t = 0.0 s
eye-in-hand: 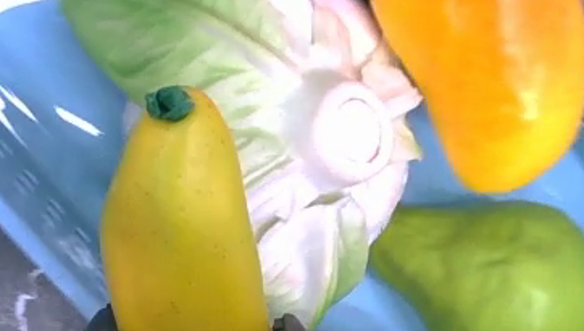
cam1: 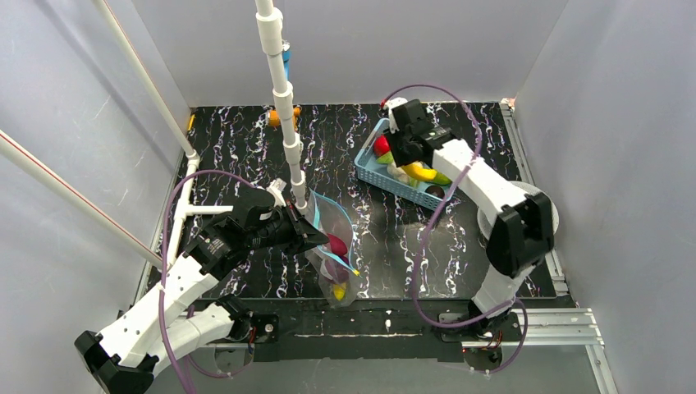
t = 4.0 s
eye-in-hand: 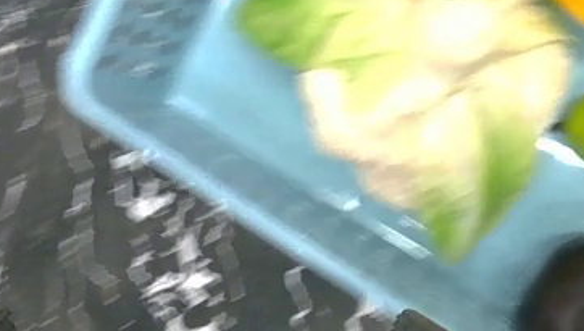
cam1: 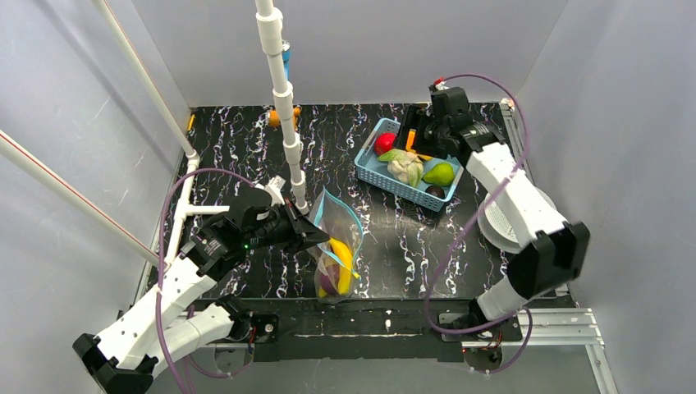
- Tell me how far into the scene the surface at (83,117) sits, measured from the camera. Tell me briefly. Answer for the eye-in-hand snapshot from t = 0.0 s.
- Somewhere near 11.1 inches.
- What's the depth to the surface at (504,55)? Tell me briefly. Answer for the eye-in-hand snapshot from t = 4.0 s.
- The surface at (504,55) sits about 11.0 inches away.
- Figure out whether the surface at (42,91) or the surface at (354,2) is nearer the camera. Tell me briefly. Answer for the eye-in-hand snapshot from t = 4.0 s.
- The surface at (354,2) sits closer.
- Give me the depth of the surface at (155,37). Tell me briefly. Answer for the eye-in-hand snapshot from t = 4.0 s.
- Close to 13.7 inches.
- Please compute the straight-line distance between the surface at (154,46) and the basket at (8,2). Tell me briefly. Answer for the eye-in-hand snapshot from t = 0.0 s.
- It's about 3.7 inches.
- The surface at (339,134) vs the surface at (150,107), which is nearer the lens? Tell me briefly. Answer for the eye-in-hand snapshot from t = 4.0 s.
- The surface at (339,134) is nearer.
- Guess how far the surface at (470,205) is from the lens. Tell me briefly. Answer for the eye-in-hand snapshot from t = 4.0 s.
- It's about 11.1 inches away.
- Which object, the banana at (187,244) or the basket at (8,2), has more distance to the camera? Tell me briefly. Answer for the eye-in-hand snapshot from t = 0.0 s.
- The basket lies farther out.
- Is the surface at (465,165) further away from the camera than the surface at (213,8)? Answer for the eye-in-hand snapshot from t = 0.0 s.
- yes
